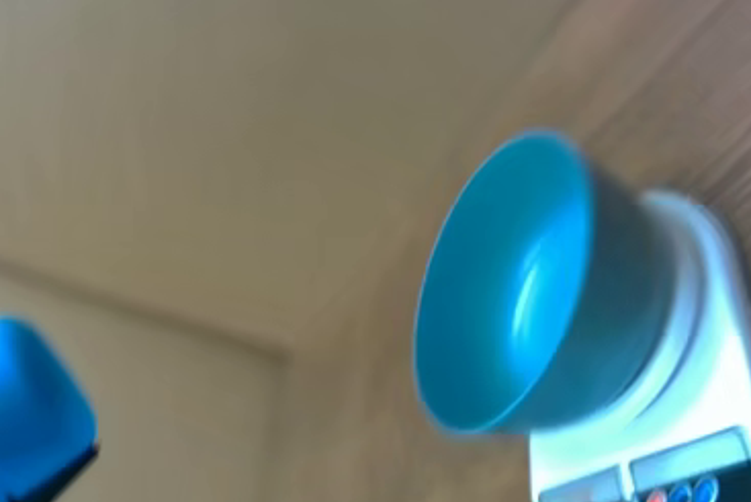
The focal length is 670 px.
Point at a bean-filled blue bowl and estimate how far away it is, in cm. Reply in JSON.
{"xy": [551, 271], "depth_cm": 41.6}
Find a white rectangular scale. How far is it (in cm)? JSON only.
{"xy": [678, 453], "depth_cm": 30.9}
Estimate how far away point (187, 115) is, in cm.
75.0
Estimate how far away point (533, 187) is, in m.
0.393
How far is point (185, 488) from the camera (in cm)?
106.3
